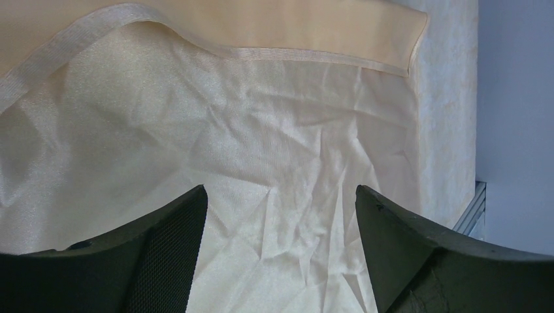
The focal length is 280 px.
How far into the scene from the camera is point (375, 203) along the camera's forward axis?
11.8cm

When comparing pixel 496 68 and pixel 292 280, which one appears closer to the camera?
pixel 292 280

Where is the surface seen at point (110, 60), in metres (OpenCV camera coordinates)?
(-0.087, -0.049, 0.143)

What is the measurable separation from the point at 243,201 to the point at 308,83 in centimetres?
11.1

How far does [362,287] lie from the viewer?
0.342 m

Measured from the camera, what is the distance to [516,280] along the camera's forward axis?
4.8cm

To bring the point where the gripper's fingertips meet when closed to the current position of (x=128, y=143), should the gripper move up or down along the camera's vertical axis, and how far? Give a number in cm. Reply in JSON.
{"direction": "up", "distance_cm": 2.6}

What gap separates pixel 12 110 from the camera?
0.121 metres

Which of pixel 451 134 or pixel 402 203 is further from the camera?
pixel 451 134

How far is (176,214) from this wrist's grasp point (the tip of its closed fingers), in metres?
0.060

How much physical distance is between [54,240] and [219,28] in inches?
5.88

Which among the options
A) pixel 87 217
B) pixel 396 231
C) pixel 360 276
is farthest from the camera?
pixel 360 276

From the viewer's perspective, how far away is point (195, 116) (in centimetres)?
17.7

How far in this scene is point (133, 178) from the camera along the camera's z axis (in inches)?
6.19

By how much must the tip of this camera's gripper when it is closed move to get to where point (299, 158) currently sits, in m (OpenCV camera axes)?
(0.015, -0.017, 0.094)

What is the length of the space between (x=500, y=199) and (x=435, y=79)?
1.456ft

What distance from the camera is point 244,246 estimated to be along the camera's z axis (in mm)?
215

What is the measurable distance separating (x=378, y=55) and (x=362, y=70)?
0.035 meters

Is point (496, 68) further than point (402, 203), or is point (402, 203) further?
point (496, 68)

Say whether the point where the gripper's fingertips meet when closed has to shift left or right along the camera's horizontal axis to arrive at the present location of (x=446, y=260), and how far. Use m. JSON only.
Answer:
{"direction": "right", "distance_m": 0.039}

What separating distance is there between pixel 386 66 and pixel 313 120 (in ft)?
0.436

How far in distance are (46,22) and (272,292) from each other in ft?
0.766

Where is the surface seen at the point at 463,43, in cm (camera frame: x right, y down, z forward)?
(30.5, -19.0, 46.8)

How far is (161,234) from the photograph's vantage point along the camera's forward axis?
0.092m

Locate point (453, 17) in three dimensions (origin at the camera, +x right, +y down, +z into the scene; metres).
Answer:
(0.262, -0.213, 0.427)

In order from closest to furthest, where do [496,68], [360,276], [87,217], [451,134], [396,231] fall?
[396,231] → [87,217] → [360,276] → [451,134] → [496,68]

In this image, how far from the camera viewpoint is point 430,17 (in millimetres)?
377
